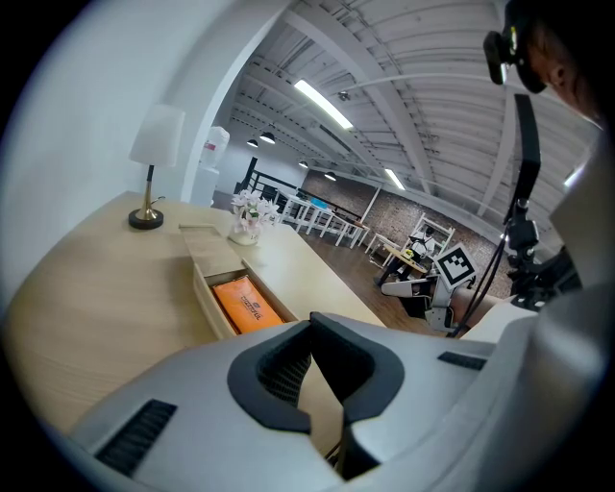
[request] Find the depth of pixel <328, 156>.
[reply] about 4.74 m
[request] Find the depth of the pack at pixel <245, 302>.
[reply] about 0.23 m
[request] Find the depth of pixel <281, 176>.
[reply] about 5.31 m
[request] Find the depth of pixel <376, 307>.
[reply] about 2.04 m
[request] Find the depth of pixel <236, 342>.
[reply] about 0.07 m
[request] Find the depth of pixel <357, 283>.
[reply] about 2.51 m
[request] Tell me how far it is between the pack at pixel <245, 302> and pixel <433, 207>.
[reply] about 5.43 m
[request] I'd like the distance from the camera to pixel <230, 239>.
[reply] about 0.52 m
